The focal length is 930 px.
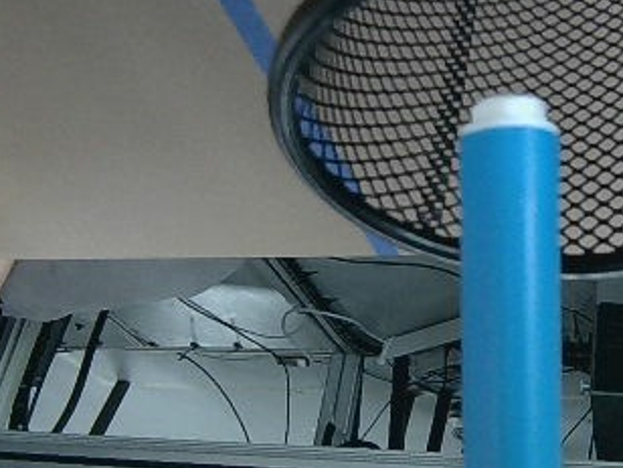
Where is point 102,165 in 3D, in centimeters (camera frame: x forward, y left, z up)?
(39.6, 8.4, 2.8)

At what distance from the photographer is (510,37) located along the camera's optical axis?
0.204 m

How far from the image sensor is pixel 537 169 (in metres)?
0.121

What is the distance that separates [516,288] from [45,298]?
1145 mm

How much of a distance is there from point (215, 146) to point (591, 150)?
19.3 cm

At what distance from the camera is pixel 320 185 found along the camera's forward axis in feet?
0.604

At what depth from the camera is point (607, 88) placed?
196mm

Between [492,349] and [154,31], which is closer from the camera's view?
[492,349]

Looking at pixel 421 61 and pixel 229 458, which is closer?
pixel 421 61

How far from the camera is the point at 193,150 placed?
373 mm

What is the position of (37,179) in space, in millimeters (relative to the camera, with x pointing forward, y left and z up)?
(418, 116, 23)

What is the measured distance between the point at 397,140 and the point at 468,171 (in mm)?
73

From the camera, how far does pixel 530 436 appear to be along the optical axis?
121 millimetres

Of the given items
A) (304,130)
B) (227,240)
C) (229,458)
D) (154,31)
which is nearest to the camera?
(304,130)

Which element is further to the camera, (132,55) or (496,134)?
(132,55)

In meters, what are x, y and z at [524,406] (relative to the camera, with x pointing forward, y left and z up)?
(0.121, -0.028, -0.023)

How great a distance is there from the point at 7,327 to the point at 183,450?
361 millimetres

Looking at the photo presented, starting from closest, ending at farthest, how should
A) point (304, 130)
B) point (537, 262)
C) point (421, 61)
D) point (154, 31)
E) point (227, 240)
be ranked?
point (537, 262)
point (304, 130)
point (421, 61)
point (154, 31)
point (227, 240)

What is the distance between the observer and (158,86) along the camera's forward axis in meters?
0.339

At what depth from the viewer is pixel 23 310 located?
1.238 meters

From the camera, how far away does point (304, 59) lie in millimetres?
152

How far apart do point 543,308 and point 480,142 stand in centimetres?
2.4

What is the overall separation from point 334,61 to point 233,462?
1022mm
